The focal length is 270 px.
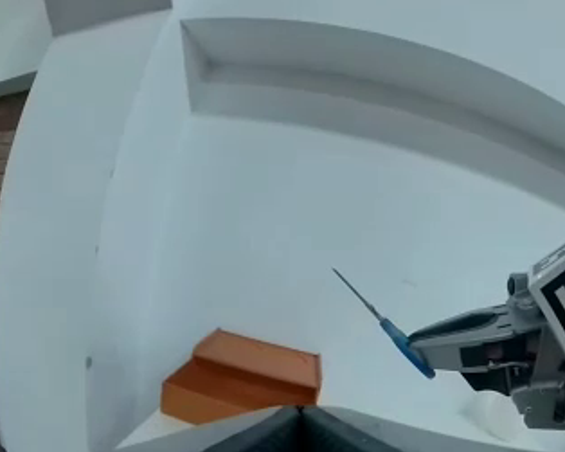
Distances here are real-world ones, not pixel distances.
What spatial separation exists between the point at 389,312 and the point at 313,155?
401 millimetres

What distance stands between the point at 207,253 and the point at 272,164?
25.9 centimetres

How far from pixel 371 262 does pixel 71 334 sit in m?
0.668

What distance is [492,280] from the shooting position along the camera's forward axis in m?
0.538

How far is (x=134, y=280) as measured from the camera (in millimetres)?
581

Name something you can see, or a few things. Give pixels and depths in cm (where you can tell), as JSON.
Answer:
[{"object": "scissors", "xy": [385, 323]}, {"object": "box", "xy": [245, 373], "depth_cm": 47.5}]

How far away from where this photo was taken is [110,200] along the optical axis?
485 mm

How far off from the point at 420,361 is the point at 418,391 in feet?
1.480

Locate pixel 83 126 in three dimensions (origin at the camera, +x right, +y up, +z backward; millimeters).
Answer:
(-397, 213, -485)

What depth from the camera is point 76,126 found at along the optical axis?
0.482m

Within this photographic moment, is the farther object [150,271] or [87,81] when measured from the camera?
[150,271]

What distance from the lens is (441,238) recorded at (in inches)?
22.41

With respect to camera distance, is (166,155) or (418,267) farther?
(166,155)

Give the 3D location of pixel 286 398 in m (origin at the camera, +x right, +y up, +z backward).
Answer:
(0.006, -0.325, -0.446)

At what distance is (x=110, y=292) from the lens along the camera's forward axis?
20.08 inches

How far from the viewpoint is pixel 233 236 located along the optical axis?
63.7cm

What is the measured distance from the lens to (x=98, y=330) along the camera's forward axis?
0.476 meters

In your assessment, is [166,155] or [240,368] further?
[166,155]
